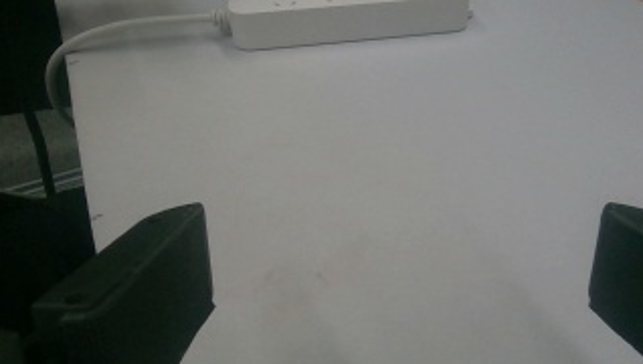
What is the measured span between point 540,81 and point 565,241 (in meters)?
0.154

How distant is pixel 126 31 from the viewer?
404 millimetres

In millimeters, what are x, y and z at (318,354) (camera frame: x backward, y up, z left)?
(-169, -67, 1)

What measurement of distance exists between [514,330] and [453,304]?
0.026m

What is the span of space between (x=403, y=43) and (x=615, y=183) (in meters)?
0.200

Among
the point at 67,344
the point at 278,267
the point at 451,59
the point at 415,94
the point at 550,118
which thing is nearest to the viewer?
the point at 67,344

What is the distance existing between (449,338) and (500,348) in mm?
20

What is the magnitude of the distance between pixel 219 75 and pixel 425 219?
200 millimetres

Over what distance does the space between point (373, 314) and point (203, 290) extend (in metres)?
0.107

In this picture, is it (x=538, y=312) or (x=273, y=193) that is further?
(x=273, y=193)

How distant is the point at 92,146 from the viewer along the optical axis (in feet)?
0.910

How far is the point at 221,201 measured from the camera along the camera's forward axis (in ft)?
0.777

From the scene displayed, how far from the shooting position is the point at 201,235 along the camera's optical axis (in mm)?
89

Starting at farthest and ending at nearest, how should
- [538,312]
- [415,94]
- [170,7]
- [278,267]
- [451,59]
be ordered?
[170,7] > [451,59] > [415,94] > [278,267] > [538,312]

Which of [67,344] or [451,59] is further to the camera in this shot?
[451,59]

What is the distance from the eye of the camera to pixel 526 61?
1.094 ft

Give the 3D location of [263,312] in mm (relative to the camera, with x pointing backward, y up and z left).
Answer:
(-185, -55, 24)

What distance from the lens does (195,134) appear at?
28.2cm

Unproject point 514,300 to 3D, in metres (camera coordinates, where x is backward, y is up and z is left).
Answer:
(-0.180, -0.050, -0.082)

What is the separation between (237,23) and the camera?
35.4 centimetres

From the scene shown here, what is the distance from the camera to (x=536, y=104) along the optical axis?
0.950 feet

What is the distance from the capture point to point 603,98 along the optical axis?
11.46 inches
